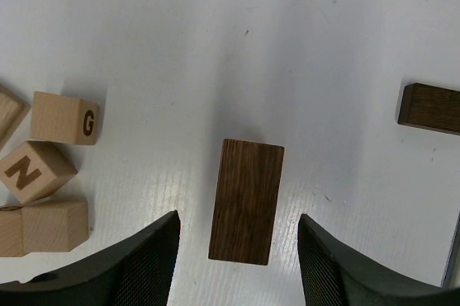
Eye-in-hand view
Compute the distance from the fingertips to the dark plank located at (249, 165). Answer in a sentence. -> That's about 0.026 m.
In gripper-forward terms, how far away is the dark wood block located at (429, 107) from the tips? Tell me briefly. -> About 0.110 m.
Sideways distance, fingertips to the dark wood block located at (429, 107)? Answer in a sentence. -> It's 0.136 m to the right.
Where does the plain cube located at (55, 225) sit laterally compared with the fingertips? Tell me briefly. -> Around 0.121 m to the left.
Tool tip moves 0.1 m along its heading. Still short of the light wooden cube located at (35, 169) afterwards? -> no
